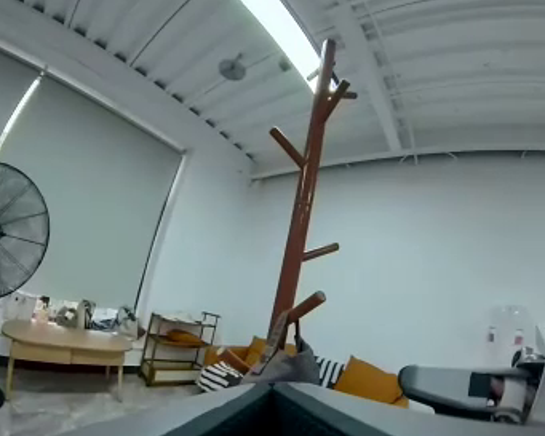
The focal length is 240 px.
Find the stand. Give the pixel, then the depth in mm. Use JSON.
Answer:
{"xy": [301, 229], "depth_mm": 415}

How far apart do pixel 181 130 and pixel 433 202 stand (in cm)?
265.3

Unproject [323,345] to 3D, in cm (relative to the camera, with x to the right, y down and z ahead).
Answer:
(48.1, 116.2, 198.2)

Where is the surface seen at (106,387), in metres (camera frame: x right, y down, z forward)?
(-1.433, 1.369, 1.467)

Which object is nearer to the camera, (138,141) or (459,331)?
(459,331)

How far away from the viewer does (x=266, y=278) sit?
2701mm

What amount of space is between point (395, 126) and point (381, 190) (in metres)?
0.625

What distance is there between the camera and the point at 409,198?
2.121m

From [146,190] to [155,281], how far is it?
3.224 feet

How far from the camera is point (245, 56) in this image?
6.239 feet

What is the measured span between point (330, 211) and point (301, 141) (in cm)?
88.6

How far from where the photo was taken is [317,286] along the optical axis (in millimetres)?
2287

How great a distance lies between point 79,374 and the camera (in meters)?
1.489

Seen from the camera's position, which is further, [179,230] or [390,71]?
[179,230]

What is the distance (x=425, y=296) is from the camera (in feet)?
5.515

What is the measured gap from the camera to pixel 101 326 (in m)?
1.798

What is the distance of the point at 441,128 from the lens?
2.008 metres

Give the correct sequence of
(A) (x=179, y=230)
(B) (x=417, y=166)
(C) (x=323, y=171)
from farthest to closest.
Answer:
(C) (x=323, y=171) > (A) (x=179, y=230) > (B) (x=417, y=166)
